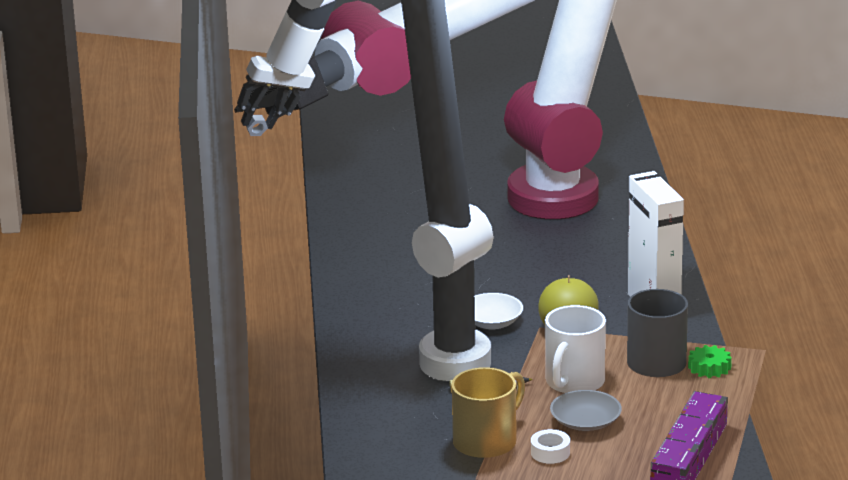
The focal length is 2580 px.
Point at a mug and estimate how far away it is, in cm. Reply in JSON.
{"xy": [657, 332], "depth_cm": 332.1}
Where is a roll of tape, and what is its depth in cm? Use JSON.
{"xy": [550, 452], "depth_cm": 316.6}
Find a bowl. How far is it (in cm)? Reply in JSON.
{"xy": [496, 310], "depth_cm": 351.0}
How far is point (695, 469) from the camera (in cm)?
312.4
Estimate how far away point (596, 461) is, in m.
3.175
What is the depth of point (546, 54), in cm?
371.4
